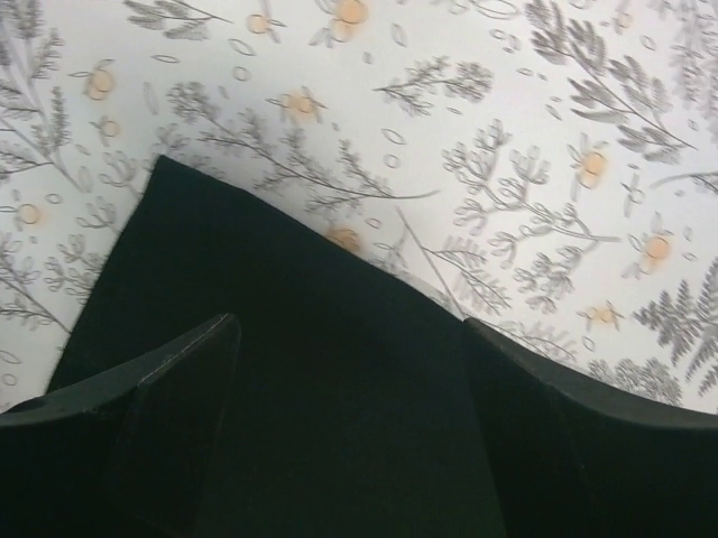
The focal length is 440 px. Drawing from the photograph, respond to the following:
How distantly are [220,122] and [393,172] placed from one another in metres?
0.08

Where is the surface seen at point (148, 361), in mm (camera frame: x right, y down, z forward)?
(-47, 21, 102)

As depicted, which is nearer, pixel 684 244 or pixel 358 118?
pixel 358 118

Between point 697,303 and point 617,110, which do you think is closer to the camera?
point 617,110

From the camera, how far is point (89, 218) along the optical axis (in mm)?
202

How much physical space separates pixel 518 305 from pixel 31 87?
0.25 m

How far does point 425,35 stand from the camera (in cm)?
20.1

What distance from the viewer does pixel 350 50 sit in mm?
199

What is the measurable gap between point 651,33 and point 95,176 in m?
0.27

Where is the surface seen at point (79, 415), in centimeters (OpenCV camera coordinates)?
(-4.2, 2.2, 6.7)

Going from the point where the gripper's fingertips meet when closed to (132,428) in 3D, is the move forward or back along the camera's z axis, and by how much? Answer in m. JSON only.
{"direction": "back", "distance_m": 0.068}

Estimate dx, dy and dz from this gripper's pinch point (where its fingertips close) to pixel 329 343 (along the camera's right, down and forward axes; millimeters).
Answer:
(-9, 16, 66)

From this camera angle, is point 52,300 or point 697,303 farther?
point 697,303

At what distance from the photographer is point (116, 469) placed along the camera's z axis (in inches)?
2.97

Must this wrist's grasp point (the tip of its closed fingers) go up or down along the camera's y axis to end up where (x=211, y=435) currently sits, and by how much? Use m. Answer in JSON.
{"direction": "down", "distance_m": 0.029}

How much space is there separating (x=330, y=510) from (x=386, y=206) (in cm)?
15.9

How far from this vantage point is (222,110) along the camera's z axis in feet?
0.65

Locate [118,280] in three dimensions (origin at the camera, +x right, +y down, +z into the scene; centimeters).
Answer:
(-10.9, 0.4, 20.6)

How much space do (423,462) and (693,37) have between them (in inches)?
9.81

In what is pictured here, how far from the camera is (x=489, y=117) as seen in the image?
8.24 inches

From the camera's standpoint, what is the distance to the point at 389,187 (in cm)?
21.1

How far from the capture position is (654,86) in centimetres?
21.4

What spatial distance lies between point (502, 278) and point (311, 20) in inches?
5.99

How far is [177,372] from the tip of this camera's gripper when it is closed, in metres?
0.06

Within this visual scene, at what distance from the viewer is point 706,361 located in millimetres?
240
